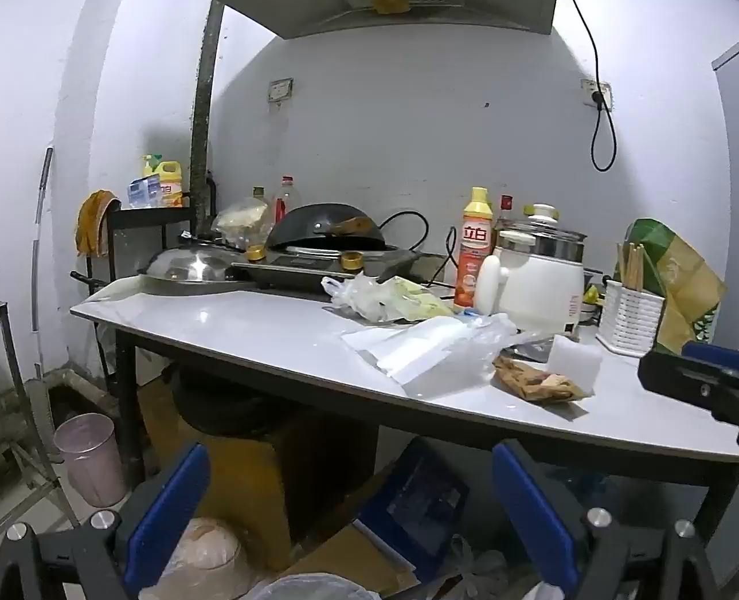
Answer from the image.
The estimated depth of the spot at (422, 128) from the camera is 37 in.
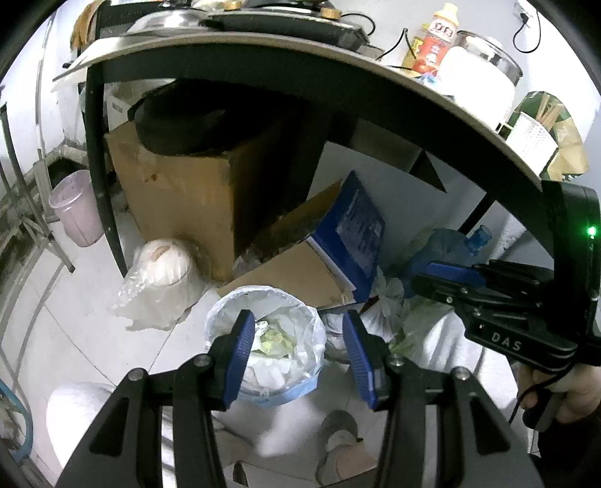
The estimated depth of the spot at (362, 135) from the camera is 30 in.
